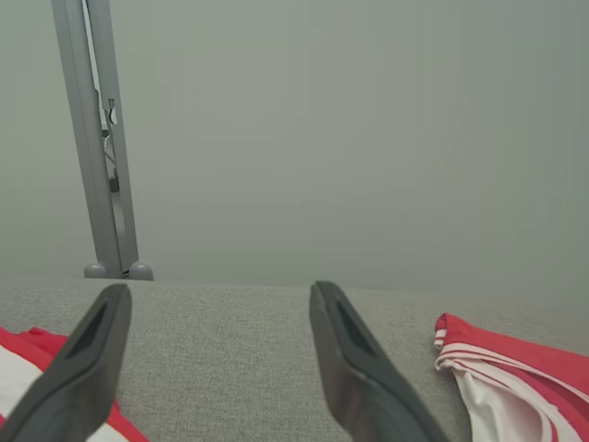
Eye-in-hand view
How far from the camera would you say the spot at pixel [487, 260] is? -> Roughly 70.3 cm
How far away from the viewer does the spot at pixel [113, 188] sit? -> Roughly 66.3 cm
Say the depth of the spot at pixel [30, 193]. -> Roughly 64.5 cm
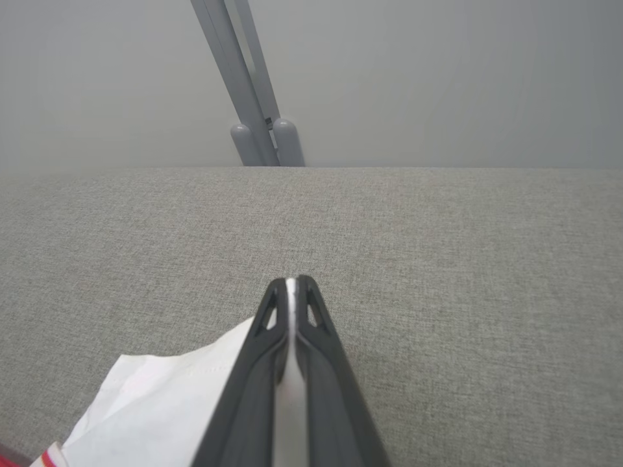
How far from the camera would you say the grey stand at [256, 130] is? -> Roughly 55.4 cm
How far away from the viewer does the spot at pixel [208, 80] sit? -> Roughly 49.3 cm
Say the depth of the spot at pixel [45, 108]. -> Roughly 61.4 cm
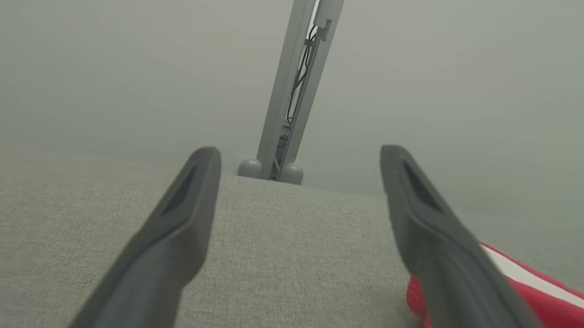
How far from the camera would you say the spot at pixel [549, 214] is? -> Roughly 82.3 cm
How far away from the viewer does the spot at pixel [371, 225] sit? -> Roughly 38.3 cm
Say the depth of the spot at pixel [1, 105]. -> Roughly 62.7 cm
